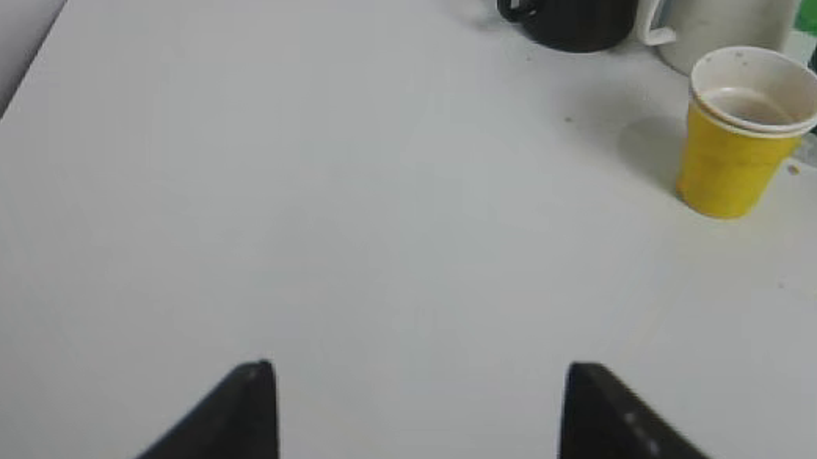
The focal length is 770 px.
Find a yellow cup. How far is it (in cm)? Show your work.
Position in the image: (756, 101)
Opposite edges: (743, 214), (762, 49)
Span in pixels = sqrt((762 - 743)^2 + (214 - 49)^2) = 166 px
Actual span ≈ 9.8 cm
Depth = focal length * actual span / span in pixels = 770 * 9.8 / 166 = 45.5 cm
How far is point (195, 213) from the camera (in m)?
0.477
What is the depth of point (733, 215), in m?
0.473
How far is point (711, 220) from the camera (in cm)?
47.3
